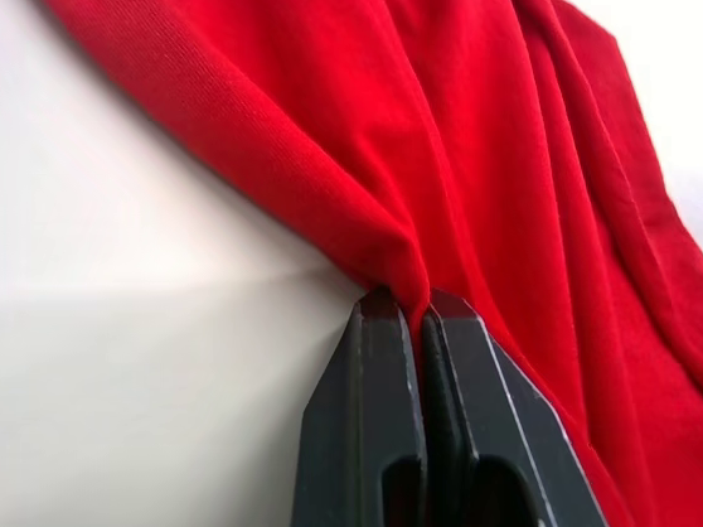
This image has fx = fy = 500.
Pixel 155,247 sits 0.09 metres from the camera.
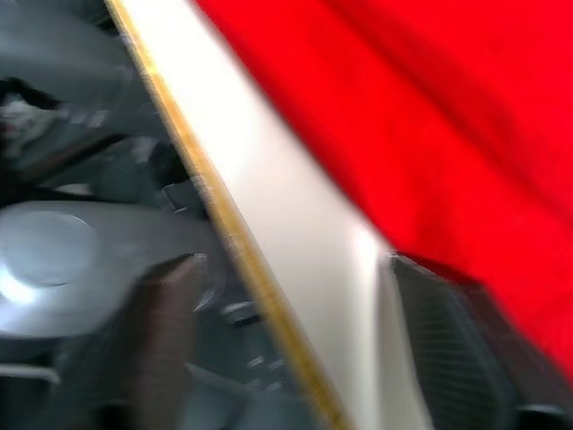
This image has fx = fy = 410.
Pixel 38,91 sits 0.36 metres from the camera.
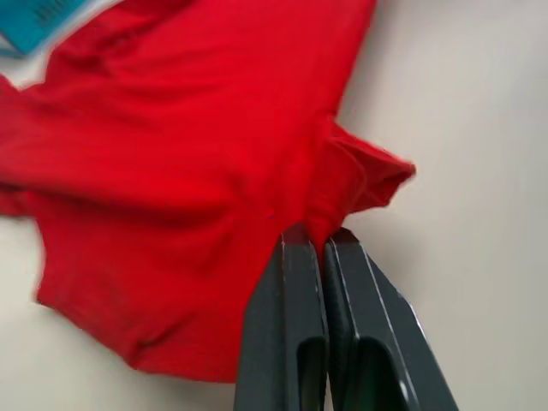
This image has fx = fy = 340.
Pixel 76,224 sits 0.20 metres from the camera.
